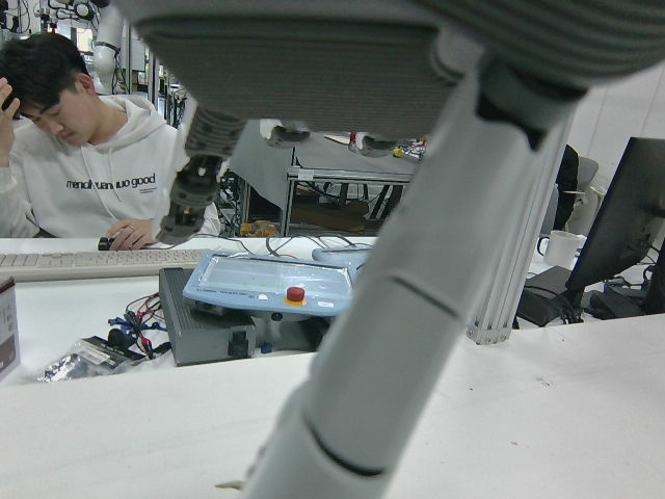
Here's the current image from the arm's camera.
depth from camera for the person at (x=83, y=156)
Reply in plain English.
Around 1.173 meters.

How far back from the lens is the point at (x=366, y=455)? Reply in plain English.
Around 0.081 meters.

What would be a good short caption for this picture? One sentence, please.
A man in a hoodie sits at a cluttered lab workbench behind a robot arm.

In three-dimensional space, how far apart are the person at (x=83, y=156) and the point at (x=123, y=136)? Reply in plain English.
My estimate is 0.105 meters.

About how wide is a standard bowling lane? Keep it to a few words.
About 42 inches

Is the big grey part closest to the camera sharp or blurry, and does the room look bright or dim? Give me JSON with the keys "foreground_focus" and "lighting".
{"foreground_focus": "blurry", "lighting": "bright"}

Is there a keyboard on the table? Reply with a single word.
Yes

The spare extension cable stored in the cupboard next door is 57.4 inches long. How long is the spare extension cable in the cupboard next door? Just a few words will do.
57.4 inches

